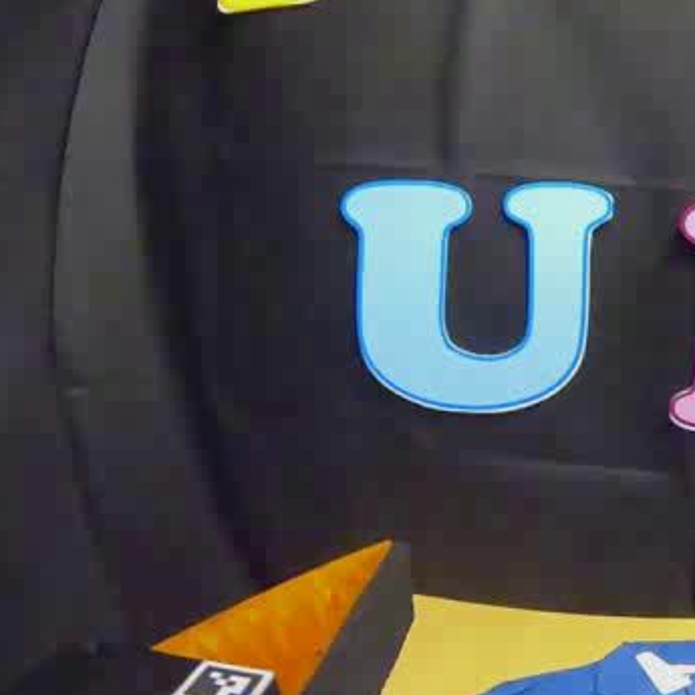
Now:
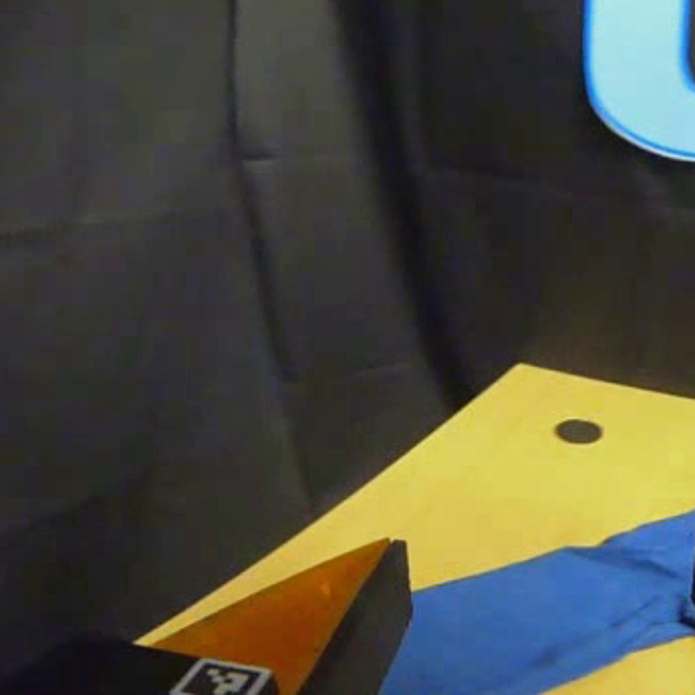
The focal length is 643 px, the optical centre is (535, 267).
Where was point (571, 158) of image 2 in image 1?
[351, 403]
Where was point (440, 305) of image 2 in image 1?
[244, 528]
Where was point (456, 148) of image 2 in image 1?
[246, 390]
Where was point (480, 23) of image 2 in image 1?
[265, 277]
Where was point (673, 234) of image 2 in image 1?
[441, 470]
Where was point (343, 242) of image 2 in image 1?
[153, 467]
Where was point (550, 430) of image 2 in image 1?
hidden
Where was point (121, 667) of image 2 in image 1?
on the gripper
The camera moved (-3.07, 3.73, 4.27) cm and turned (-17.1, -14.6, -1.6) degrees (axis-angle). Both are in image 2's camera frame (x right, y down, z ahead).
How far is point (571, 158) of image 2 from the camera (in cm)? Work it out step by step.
Same point in image 1: (351, 403)
Lens distortion: too large to triangulate
Depth ~ 29.6 cm
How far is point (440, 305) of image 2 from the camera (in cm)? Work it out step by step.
Same point in image 1: (244, 528)
Lens distortion: too large to triangulate
Depth ~ 35.5 cm
